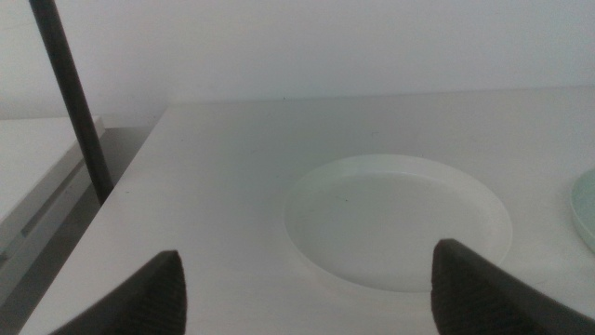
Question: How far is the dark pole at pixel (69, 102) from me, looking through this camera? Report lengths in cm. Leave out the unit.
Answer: 39.0

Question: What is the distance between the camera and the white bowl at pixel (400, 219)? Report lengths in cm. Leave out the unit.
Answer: 38.1

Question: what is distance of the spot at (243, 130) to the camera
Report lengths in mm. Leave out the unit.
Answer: 565

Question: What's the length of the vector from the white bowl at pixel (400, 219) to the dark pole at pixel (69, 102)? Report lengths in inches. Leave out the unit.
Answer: 12.7

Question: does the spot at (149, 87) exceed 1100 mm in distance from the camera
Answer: No

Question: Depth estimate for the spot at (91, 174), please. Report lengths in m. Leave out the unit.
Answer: 0.426

